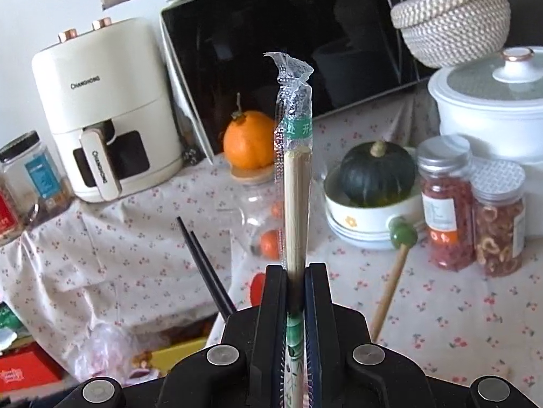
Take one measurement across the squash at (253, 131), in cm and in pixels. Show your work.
True size ≈ 7.7 cm
Endpoints: (241, 168), (261, 112)
Apparent size = √((261 - 241)² + (168 - 112)²) = 59 px
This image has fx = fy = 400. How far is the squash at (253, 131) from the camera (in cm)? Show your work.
Distance = focal length × true size / apparent size = 400 × 7.7 / 59 = 52.2 cm
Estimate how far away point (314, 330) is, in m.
0.088
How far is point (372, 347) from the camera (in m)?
0.080
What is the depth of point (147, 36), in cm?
63.9
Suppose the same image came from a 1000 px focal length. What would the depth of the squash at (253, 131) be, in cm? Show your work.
Distance = focal length × true size / apparent size = 1000 × 7.7 / 59 = 130.5 cm
